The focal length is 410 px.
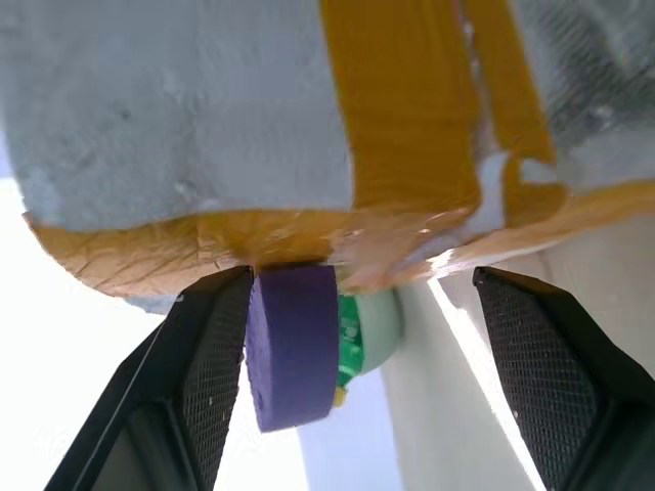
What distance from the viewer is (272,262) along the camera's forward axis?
103 mm

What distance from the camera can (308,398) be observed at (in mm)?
108

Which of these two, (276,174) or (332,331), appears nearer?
(276,174)

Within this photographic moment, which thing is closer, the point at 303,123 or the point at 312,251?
the point at 303,123

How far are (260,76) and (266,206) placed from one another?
22 millimetres

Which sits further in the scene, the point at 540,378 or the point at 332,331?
the point at 332,331

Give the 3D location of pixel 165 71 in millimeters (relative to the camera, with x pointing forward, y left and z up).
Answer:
(66, 27, 29)

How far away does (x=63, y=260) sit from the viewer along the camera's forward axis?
7.3 cm

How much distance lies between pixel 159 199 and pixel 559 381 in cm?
7.7

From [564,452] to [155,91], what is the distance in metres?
0.092

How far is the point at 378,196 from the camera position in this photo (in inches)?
2.93

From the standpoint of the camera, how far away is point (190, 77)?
0.218 ft

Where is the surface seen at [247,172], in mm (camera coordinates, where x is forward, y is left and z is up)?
(71, 14, 13)

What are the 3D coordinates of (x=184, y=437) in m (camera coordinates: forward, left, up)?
(0.062, 0.022, -0.030)

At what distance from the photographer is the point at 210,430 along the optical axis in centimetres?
7.2

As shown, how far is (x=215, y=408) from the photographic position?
0.243 feet

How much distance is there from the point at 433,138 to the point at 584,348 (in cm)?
4.4

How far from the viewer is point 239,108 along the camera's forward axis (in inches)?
2.67

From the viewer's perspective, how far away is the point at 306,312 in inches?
4.03
